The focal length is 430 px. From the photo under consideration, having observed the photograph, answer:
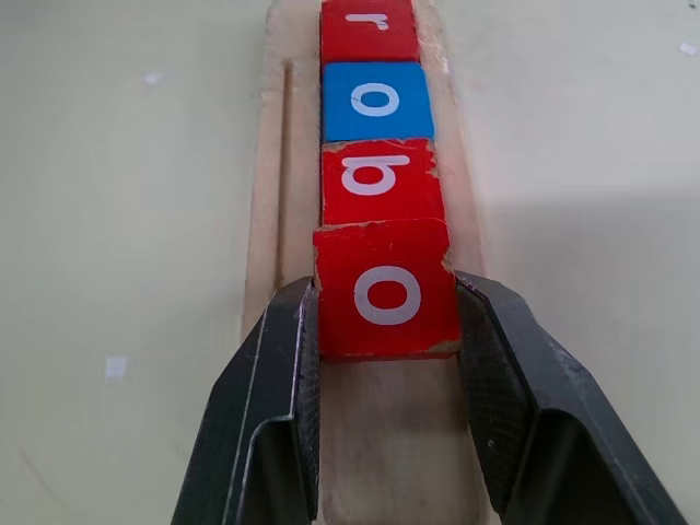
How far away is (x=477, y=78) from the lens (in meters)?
0.14

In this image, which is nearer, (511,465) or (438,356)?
(511,465)

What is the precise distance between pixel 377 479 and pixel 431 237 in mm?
53

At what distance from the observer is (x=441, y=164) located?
0.12 m

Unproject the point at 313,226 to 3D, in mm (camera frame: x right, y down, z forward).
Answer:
(-8, -10, 117)

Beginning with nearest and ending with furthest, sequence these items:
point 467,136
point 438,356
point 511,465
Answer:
1. point 511,465
2. point 438,356
3. point 467,136

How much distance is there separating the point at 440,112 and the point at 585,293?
6.8cm

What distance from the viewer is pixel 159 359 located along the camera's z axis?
4.02 inches

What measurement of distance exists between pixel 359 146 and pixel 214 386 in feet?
0.24

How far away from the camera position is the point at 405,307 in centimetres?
9.2

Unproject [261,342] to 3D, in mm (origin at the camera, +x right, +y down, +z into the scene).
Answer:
(-14, 13, 71)

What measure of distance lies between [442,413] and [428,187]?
0.175 feet

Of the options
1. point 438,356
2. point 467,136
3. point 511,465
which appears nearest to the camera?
point 511,465

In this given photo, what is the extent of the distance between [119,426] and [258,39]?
126 mm

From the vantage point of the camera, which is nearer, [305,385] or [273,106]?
[305,385]

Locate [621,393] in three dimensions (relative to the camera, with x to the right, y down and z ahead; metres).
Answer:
(0.064, 0.030, 0.098)

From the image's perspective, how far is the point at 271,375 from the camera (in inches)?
2.58

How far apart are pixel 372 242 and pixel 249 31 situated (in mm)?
100

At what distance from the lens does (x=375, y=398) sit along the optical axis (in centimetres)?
9.8

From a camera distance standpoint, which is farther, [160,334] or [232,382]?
[160,334]

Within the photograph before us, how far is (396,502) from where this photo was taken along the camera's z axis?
8.9 centimetres

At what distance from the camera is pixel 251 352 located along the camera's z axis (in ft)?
0.23

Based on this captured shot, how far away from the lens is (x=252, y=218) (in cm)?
11.8
